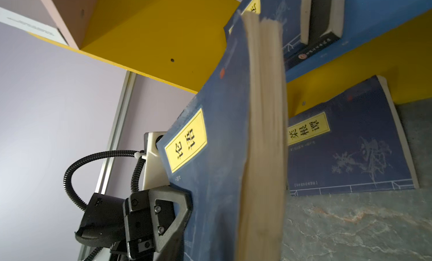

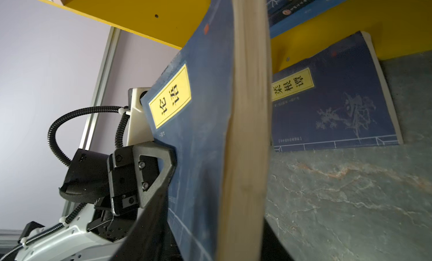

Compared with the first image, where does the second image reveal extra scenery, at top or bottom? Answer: Bottom.
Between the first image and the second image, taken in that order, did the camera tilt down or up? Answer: Down.
